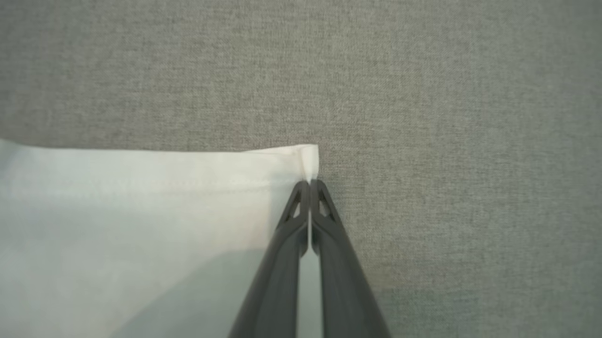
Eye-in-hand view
Estimate the distance that separates the spot at (149, 111) and the spot at (130, 232). I need it in centimeters.
Answer: 5.5
Would the spot at (245, 148) be more than 20 centimeters from the camera in this shot? Write 1 for yes and 0 for no.
Answer: 0
Tell me how far into the scene the spot at (423, 43) sits, measured from the camera. I need it in centimeters.
Answer: 11.8
